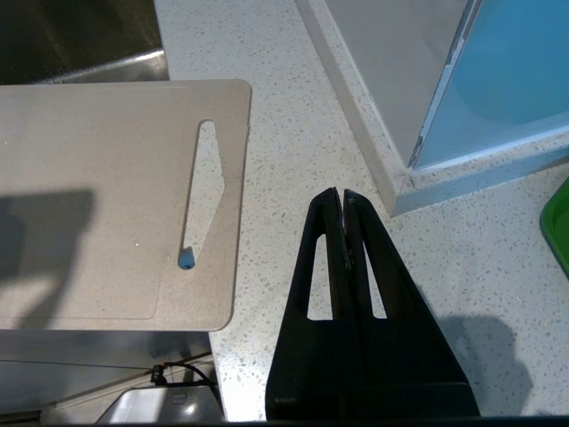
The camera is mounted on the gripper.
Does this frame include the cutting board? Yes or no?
yes
